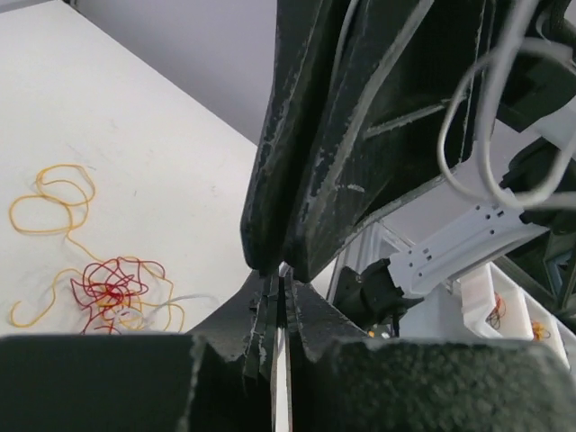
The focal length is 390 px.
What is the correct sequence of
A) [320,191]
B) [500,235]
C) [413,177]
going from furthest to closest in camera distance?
[500,235] → [413,177] → [320,191]

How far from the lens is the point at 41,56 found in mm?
608

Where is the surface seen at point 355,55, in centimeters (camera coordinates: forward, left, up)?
(8.2, -1.4, 3.4)

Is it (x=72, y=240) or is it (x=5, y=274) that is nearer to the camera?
(x=5, y=274)

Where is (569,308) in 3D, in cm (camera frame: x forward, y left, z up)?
(223.3, -162.6, -53.3)

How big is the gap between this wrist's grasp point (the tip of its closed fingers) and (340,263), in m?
0.59

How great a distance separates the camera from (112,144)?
1.928ft

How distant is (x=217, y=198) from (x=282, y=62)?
564 mm

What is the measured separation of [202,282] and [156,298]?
72 millimetres

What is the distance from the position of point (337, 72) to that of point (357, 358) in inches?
2.74

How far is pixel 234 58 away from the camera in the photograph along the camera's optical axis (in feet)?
2.43

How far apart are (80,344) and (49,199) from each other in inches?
20.90

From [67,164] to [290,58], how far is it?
20.77 inches

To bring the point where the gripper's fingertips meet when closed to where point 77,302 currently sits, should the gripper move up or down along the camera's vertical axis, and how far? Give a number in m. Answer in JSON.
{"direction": "down", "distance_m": 0.078}

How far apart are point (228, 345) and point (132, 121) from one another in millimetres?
641

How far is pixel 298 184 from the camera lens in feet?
0.29

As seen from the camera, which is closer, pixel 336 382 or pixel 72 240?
pixel 336 382

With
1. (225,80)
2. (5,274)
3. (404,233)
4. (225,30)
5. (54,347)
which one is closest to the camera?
(54,347)

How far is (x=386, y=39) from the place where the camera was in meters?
0.08

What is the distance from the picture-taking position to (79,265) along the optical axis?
45.8 cm

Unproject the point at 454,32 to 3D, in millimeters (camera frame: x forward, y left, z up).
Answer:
(113, -48, 53)

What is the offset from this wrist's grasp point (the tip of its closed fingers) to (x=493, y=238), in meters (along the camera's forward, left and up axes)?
(0.314, -0.247, -0.008)

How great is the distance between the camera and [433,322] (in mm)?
770

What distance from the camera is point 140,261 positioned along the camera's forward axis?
504 mm

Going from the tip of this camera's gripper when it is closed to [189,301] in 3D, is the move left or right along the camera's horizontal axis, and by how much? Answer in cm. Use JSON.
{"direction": "left", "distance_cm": 12.7}

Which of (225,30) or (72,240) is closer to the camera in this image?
(72,240)

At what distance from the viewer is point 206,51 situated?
74.6 cm
